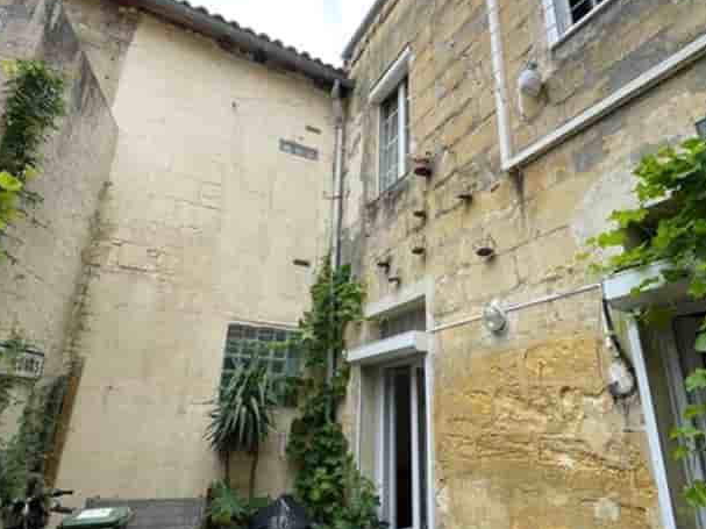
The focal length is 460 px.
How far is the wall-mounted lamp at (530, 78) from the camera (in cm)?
360.5
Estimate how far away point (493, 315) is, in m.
3.590
